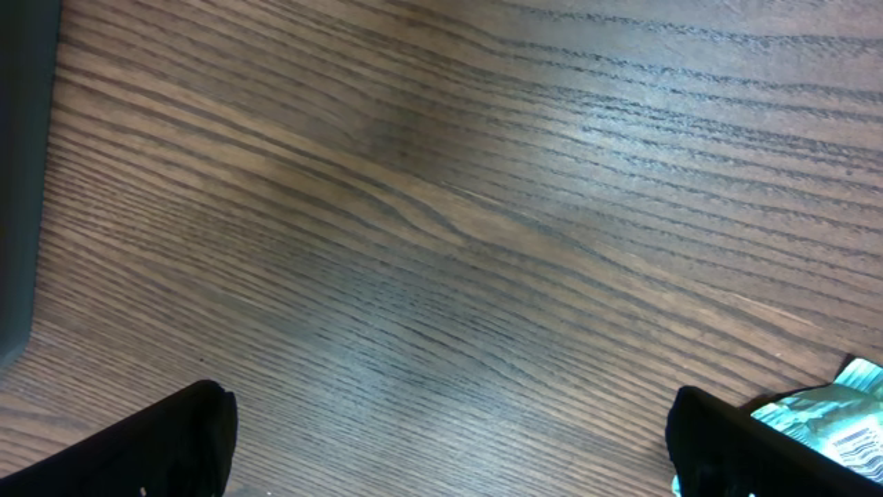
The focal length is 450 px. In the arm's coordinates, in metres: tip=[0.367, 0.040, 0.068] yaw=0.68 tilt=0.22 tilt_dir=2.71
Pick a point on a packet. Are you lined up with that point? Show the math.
Packet: pixel (835, 413)
Going straight down, the gripper lands at: (461, 287)
Gap right in the image ≈ 0.141 m
Gap up in the image ≈ -0.042 m
Image right, in the arm's axes = (cos(yaw), sin(yaw)) = (cos(0.68), sin(0.68)) = (0.778, 0.629)
Image up, in the arm's axes = (-sin(yaw), cos(yaw)) = (-0.629, 0.778)
Move = gap right × image right + gap up × image up = 0.141 × (0.778, 0.629) + (-0.042) × (-0.629, 0.778) = (0.136, 0.056) m
Goal = tip + move = (0.367, 0.040) + (0.136, 0.056) = (0.503, 0.096) m
Distance to move = √(0.136² + 0.056²) = 0.147 m
Lined up (within 0.02 m)? 0.147 ≥ 0.02, so no
